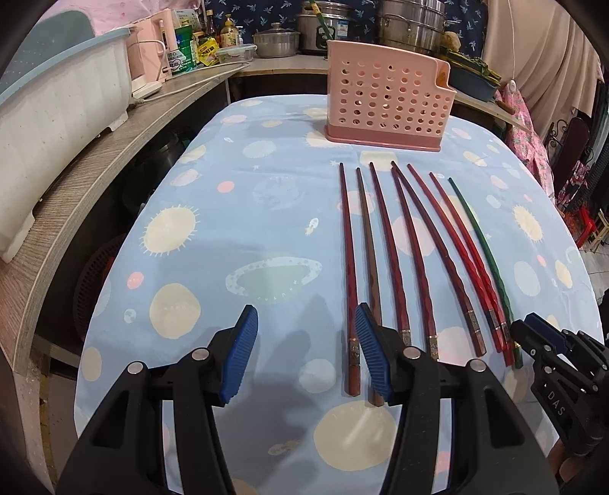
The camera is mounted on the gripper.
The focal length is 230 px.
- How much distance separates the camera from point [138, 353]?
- Roughly 13.8 centimeters.
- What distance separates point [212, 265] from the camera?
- Roughly 18.8 centimeters.
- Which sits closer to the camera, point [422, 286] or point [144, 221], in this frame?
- Point [422, 286].
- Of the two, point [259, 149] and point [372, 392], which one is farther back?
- Point [259, 149].
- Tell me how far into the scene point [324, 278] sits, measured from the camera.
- Roughly 18.1 centimeters.
